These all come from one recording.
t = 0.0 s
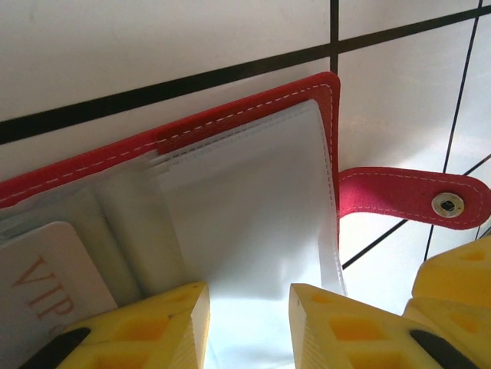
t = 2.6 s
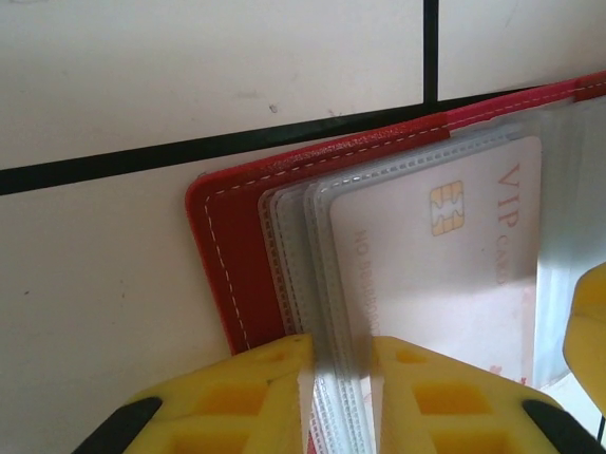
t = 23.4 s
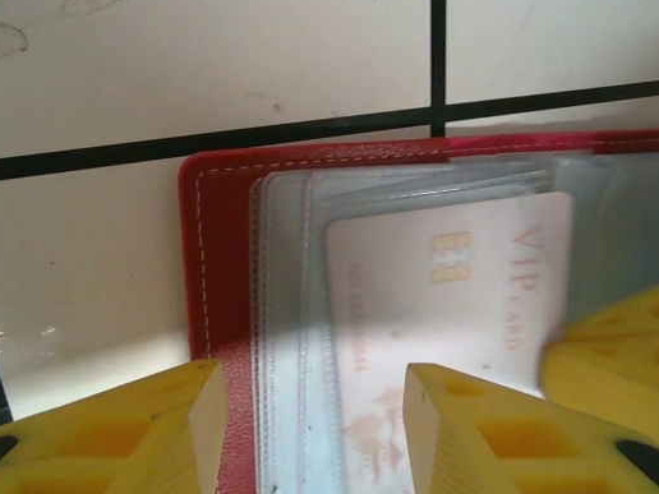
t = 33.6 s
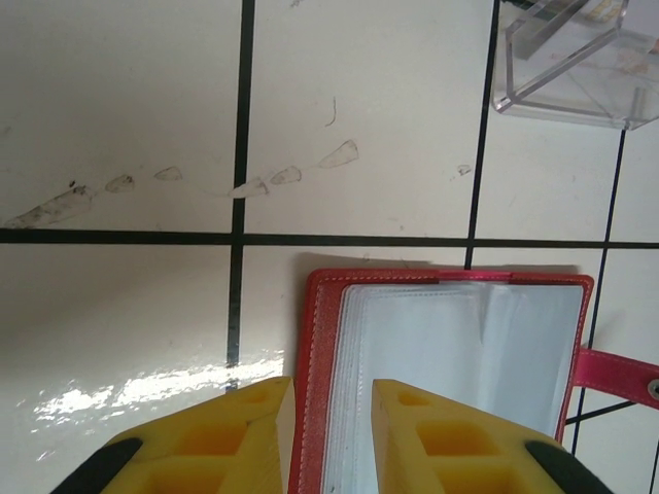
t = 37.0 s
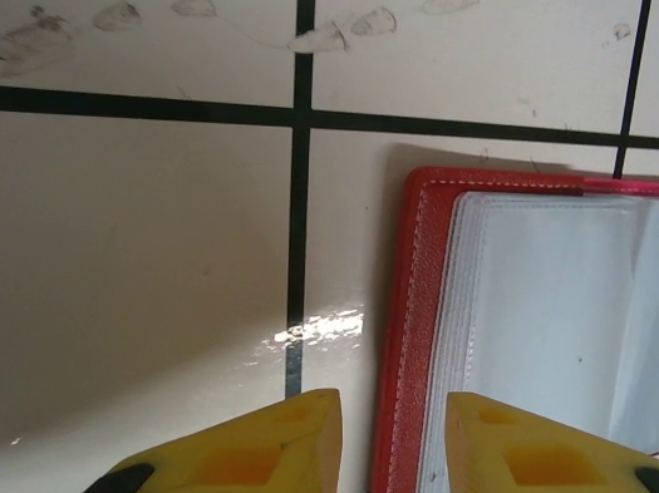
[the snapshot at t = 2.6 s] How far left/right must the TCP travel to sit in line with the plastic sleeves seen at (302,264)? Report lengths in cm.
0.8 to the left
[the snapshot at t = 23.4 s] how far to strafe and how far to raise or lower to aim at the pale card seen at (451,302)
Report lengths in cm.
3.1 to the right and 0.0 up
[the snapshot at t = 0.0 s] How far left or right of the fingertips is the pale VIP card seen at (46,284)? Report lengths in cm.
4.2 to the left
